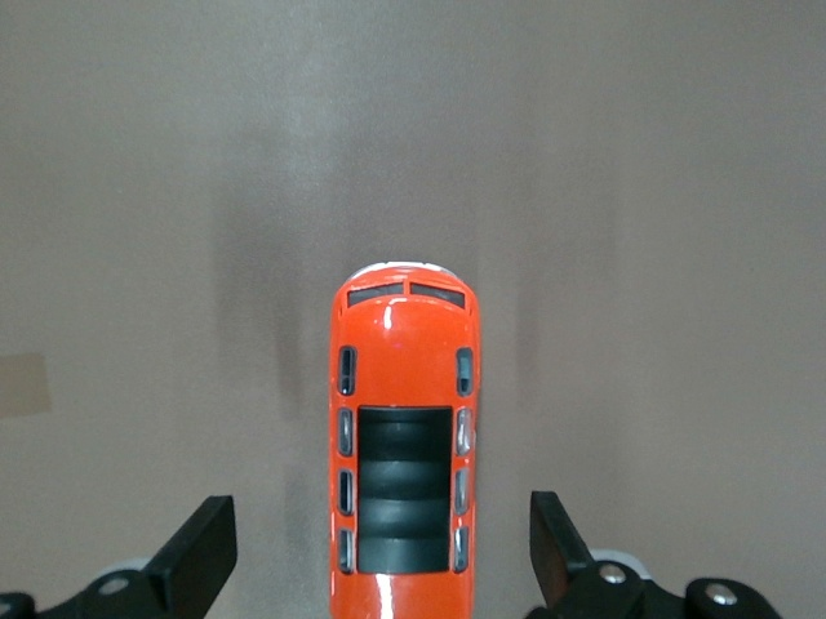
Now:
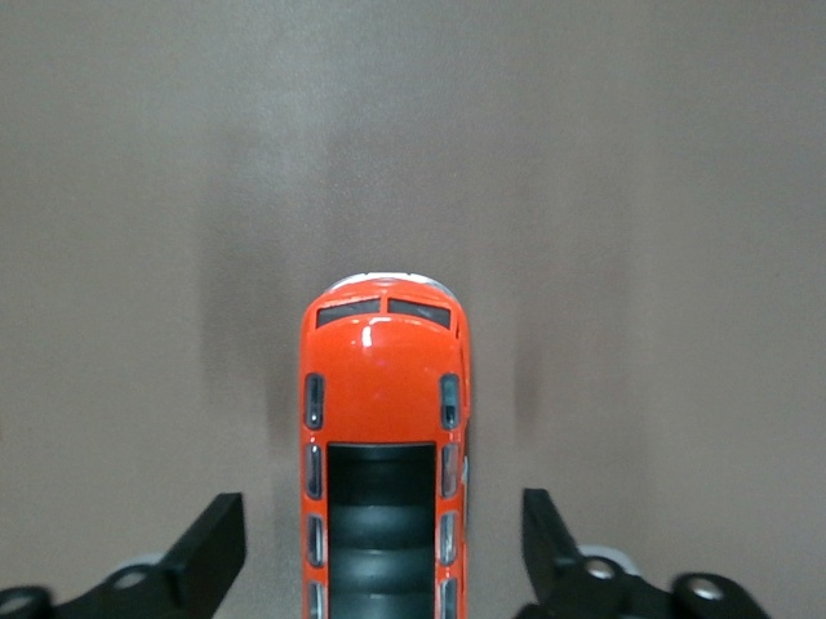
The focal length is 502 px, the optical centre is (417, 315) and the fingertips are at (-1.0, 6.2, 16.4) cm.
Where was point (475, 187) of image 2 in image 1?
[483, 187]
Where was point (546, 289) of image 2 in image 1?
[545, 279]
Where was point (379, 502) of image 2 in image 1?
[403, 458]
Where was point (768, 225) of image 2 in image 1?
[746, 223]
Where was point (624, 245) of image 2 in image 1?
[615, 241]
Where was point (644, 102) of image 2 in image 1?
[635, 112]
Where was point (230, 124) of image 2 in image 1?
[263, 126]
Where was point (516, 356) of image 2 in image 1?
[518, 339]
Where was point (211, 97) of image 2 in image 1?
[246, 101]
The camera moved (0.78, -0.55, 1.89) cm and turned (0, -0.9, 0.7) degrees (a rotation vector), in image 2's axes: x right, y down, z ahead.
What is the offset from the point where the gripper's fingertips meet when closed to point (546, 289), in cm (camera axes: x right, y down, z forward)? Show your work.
In image 1: (545, 279)
Lens distortion: small
Without the rotation = (545, 279) rotated by (0, 0.9, -0.7) degrees = (553, 277)
Shift in y = 277 - 289 = -12 px
Pixels from centre = 277 - 315 = -38 px
Depth = (focal length × move down - pixels from centre × move ahead) / shift = (502 × (-0.55) - (-38) × 1.89) / (-12) = (-276.1 - (-71.82)) / (-12) = -204.28 / (-12) = 17.0 cm
Right of the camera = (x - centre x) × depth / focal length = (546 - 417) × 17.0 / 502 = 4.4 cm
Down from the camera = (y - centre y) × depth / focal length = (289 - 315) × 17.0 / 502 = -0.9 cm
Offset = (right, down, depth) - fingertips = (4.4, -0.9, 17.0) - (-1.0, 6.2, 16.4) = (5.4, -7.1, 0.6) cm
Between the fingers? no
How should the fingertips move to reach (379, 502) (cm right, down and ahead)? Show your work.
In image 1: (403, 458)
Lens distortion: small
Without the rotation = (403, 458) rotated by (0, 0.9, -0.7) degrees = (413, 458)
Shift in y = 458 - 502 = -44 px
Pixels from centre = 458 - 315 = 143 px
Depth = (focal length × move down - pixels from centre × move ahead) / shift = (502 × (-0.55) - 143 × 1.89) / (-44) = (-276.1 - 270.27) / (-44) = -546.37 / (-44) = 12.4 cm
Right of the camera = (x - centre x) × depth / focal length = (379 - 417) × 12.4 / 502 = -0.9 cm
Down from the camera = (y - centre y) × depth / focal length = (502 - 315) × 12.4 / 502 = 4.6 cm
Offset = (right, down, depth) - fingertips = (-0.9, 4.6, 12.4) - (-1.0, 6.2, 16.4) = (0.1, -1.6, -4.0) cm
Between the fingers? no
